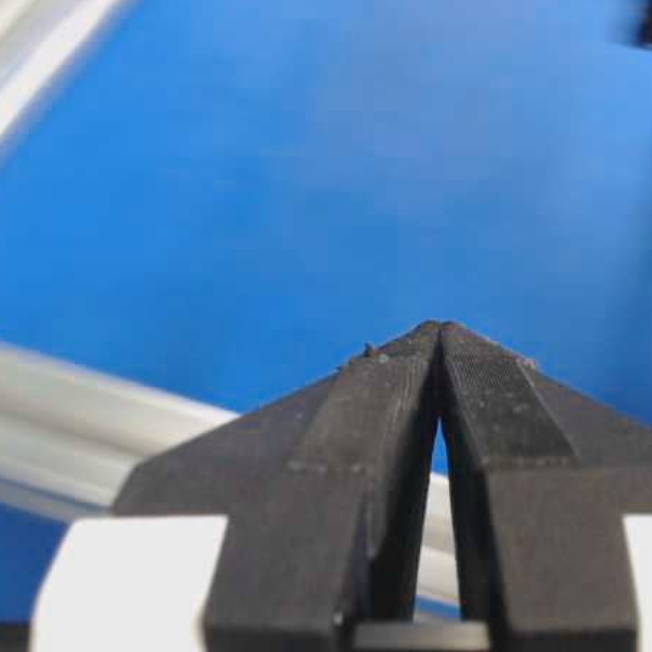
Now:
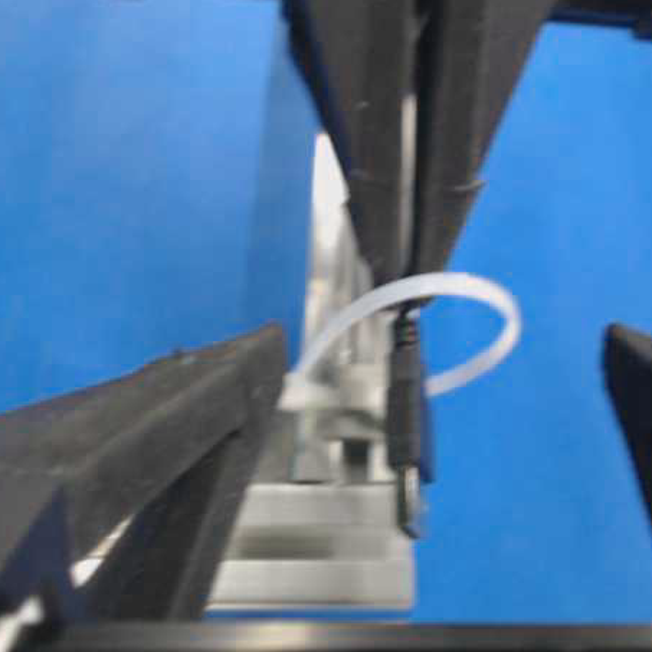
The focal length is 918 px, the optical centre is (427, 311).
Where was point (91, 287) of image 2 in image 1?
[457, 294]
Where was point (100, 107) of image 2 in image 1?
[480, 127]
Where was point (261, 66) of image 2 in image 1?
[633, 119]
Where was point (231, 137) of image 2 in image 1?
[598, 180]
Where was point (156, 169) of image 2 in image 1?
[526, 196]
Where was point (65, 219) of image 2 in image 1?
[439, 226]
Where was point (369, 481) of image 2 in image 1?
out of view
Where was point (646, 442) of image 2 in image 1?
on the gripper
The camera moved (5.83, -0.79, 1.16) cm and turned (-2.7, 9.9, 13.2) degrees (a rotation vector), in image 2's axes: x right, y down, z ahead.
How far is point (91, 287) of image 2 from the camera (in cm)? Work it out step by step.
Match in image 1: (457, 294)
Lens distortion: small
Without the rotation = (457, 294) rotated by (2.7, -9.9, -13.2) degrees = (289, 262)
Disparity in x = 289 - 91 = 198 px
Pixels from centre = 289 - 427 = -138 px
Depth = (focal length · move right - pixels from centre · move ahead) / disparity = (918 · 5.83 - (-138) · 1.16) / 198 = (5351.94 - (-160.08)) / 198 = 5512.02 / 198 = 27.8 cm
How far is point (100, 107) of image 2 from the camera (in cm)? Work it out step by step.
Match in image 1: (480, 127)
Lens distortion: small
Without the rotation = (480, 127) rotated by (2.7, -9.9, -13.2) degrees = (272, 91)
Disparity in x = 272 - 100 = 172 px
Pixels from centre = 272 - 427 = -155 px
Depth = (focal length · move right - pixels from centre · move ahead) / disparity = (918 · 5.83 - (-155) · 1.16) / 172 = (5351.94 - (-179.8)) / 172 = 5531.74 / 172 = 32.2 cm
